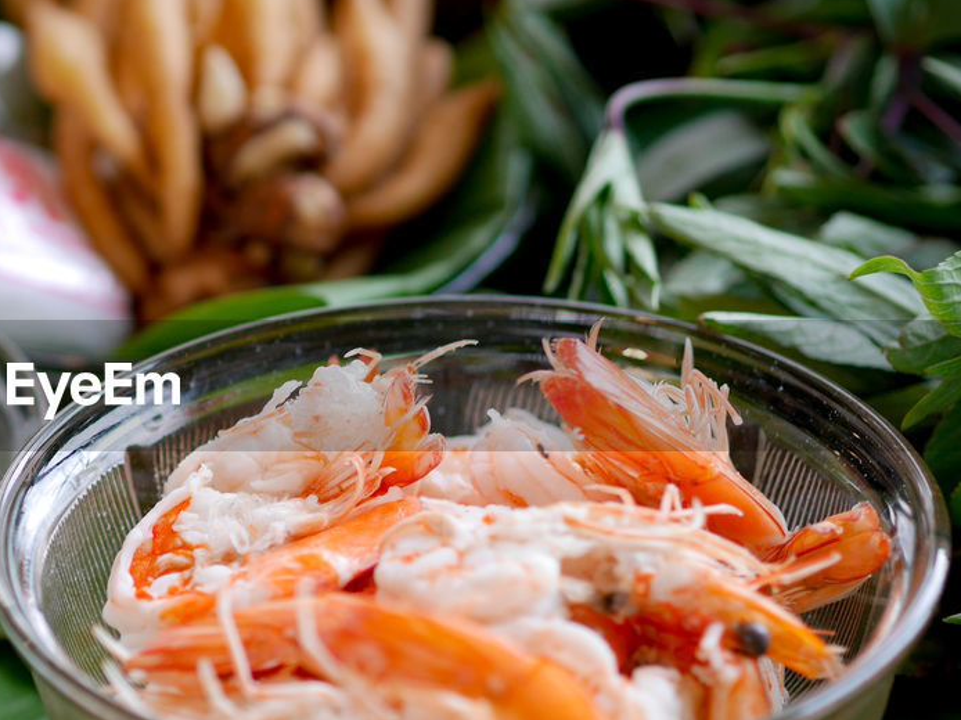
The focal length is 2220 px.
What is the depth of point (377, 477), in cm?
31.0
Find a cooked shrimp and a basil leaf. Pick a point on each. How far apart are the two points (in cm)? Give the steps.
Cooked shrimp: pixel (395, 673), depth ~ 27.1 cm
Basil leaf: pixel (788, 266), depth ~ 35.2 cm
Gap in the image plane ~ 8.7 cm
Depth gap = 35.2 - 27.1 = 8.1 cm
Total distance = sqrt(gap in the image plane**2 + depth gap**2) = sqrt(8.7**2 + 8.1**2) = 11.9 cm
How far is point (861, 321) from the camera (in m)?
0.345
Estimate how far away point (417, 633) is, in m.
0.270
